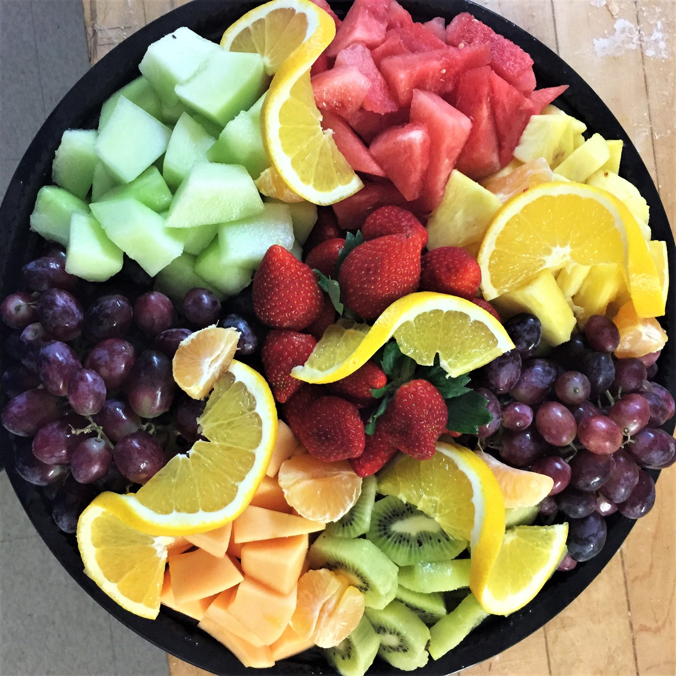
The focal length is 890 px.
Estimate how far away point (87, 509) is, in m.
0.441
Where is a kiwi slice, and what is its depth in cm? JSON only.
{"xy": [410, 534], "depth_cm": 47.4}
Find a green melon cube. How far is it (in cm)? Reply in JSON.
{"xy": [214, 196], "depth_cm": 45.3}
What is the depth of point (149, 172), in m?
0.467
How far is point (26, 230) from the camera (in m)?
0.477
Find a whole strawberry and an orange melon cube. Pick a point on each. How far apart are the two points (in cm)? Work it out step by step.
Whole strawberry: at (380, 274), depth ≈ 43.8 cm
Orange melon cube: at (270, 525), depth ≈ 45.1 cm
Difference across the image ≈ 13.7 cm
Depth difference = 45.1 − 43.8 = 1.3 cm
Distance = √(difference across the image² + depth difference²) = √(13.7² + 1.3²) = 13.8 cm
